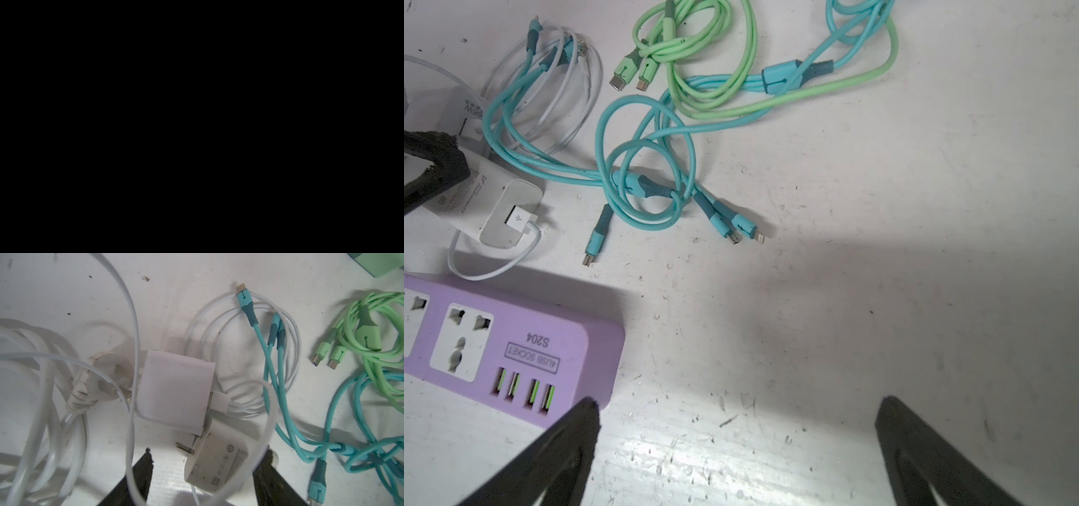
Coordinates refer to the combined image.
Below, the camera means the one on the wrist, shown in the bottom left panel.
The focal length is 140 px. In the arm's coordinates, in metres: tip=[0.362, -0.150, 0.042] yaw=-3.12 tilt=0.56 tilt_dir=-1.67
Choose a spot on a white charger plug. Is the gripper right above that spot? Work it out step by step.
White charger plug: at (218, 465)
Where the gripper would land: (198, 453)
Gap right in the image ≈ 0.015 m
Gap up in the image ≈ -0.008 m
Image right, in the arm's axes = (cos(yaw), sin(yaw)) = (cos(-3.12), sin(-3.12)) = (-1.000, -0.022)
Image up, in the arm's axes = (-sin(yaw), cos(yaw)) = (0.022, -1.000)
Move = gap right × image right + gap up × image up = 0.015 × (-1.000, -0.022) + (-0.008) × (0.022, -1.000) = (-0.015, 0.008) m
New position = tip + move = (0.362, -0.150) + (-0.015, 0.008) = (0.347, -0.142) m
Length of the move = √((-0.015)² + 0.008²) = 0.017 m
Lined up (within 0.02 m)? 0.017 < 0.02, so yes
